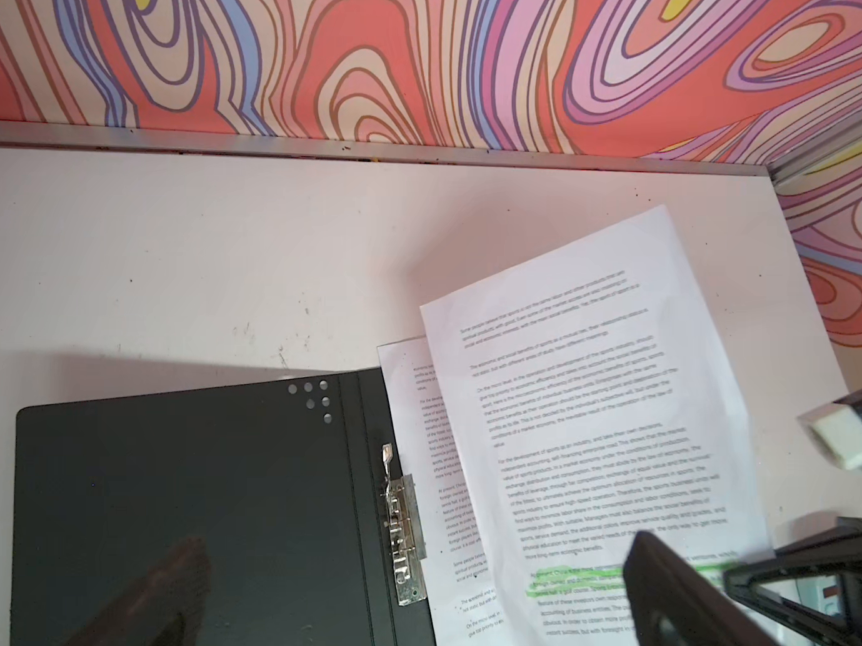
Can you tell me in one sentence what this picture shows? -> Printed sheets of paper, one marked with green highlighter, lie beside a black folder with a metal clip on a white table, with a colorful swirly pattern behind it.
How far to the left or right of where the gripper is pointing is the lifted sheet at (x=585, y=411) in millimeters? -> The left/right displacement of the lifted sheet at (x=585, y=411) relative to the tool tip is 134 mm right.
How far should I advance the hand so its fingertips are level with the metal clip at (x=404, y=535) in millimeters? -> The approach depth from the fingertips to the metal clip at (x=404, y=535) is about 206 mm.
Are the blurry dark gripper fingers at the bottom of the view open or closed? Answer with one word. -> Open
Need depth of the lifted sheet at (x=585, y=411) from the camera. (in millimeters) -> Measured from the camera, the lifted sheet at (x=585, y=411) is 312 mm away.
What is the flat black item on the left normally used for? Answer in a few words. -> Holding and filing papers
